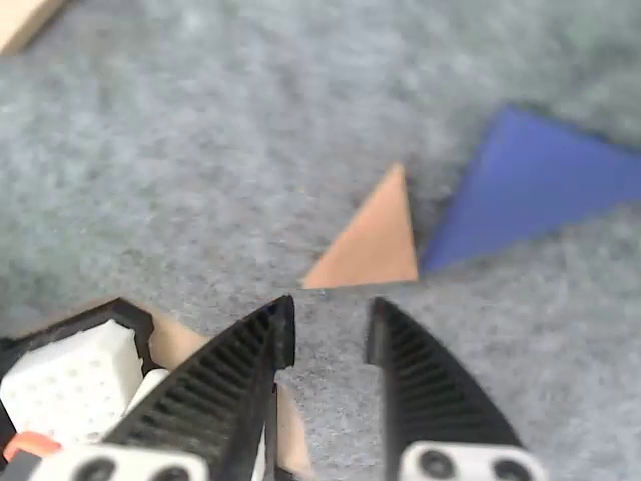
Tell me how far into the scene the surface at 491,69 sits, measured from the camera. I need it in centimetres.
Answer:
~10.8cm
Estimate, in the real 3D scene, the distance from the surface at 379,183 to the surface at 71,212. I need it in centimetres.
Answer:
~9.7cm
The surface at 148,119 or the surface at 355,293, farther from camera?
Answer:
the surface at 355,293
